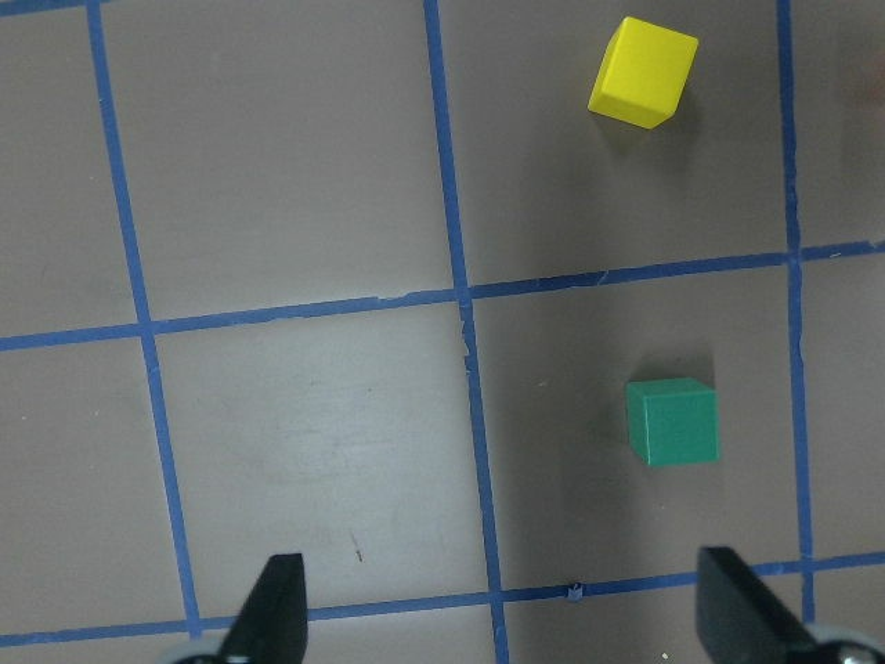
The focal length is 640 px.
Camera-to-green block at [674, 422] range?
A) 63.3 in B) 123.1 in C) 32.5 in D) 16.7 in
D
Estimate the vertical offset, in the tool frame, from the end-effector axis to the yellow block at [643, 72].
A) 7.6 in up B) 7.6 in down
A
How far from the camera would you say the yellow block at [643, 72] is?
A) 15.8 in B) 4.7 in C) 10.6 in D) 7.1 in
A
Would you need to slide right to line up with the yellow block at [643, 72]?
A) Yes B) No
A
